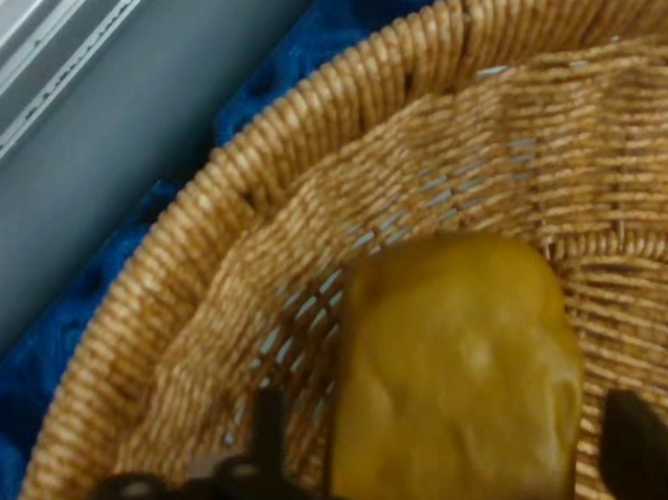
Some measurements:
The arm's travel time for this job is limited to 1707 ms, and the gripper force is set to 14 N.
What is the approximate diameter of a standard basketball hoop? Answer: About 46 centimetres
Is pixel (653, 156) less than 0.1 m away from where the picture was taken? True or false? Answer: False
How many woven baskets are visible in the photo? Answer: There is one woven basket visible.
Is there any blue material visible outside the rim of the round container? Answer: Yes, blue material is visible outside the rim.
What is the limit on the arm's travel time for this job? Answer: The arm's travel time is limited to 1707 ms.
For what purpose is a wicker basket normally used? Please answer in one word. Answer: Storage
